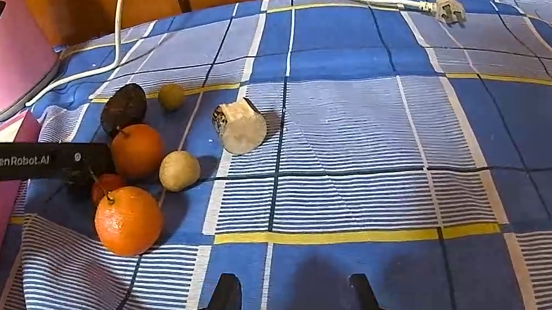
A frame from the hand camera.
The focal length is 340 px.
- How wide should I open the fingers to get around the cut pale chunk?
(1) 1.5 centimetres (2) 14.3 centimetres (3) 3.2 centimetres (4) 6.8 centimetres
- (3)
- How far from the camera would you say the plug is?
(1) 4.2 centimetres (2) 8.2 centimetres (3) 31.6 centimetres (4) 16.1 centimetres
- (3)
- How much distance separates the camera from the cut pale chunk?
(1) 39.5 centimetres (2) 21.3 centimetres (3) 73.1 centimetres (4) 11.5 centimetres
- (2)
